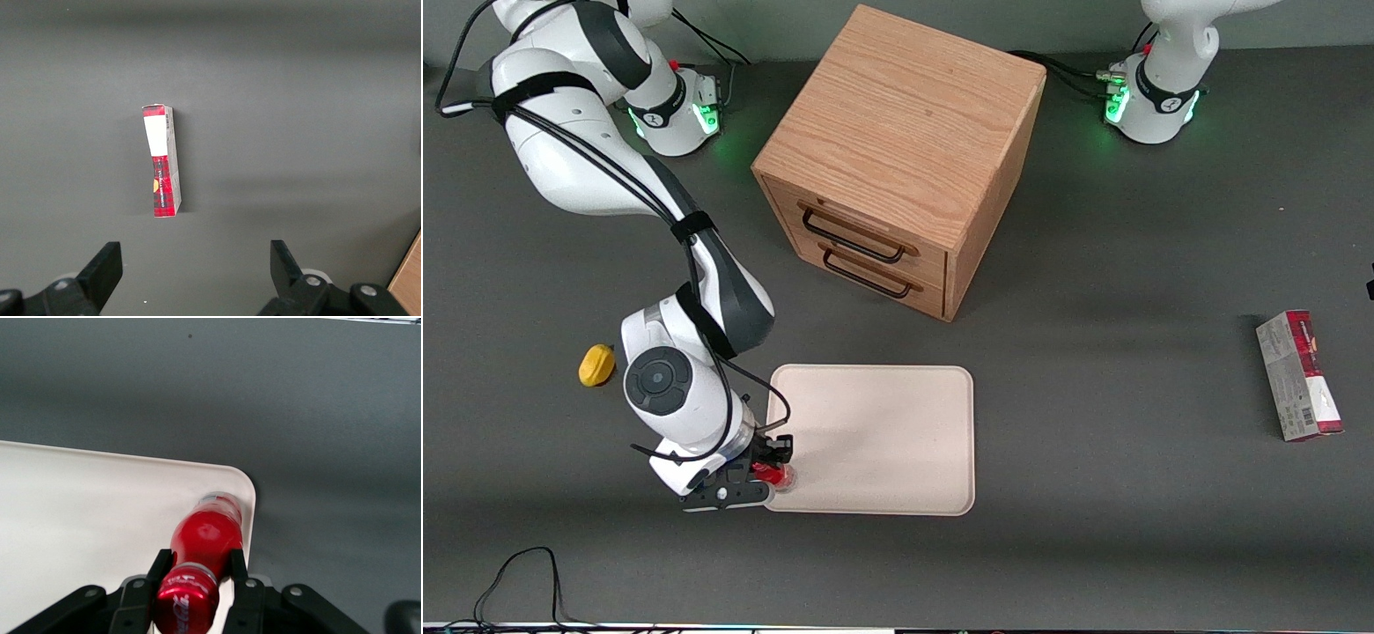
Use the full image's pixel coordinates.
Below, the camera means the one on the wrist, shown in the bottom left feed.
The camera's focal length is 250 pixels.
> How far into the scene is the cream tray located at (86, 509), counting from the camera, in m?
0.294
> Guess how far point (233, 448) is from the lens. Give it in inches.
11.4
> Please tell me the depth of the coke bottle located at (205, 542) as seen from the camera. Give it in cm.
14.3
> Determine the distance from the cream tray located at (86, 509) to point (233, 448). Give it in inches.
7.3
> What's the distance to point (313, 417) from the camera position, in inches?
11.3
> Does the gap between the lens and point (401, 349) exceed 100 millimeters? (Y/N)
Y
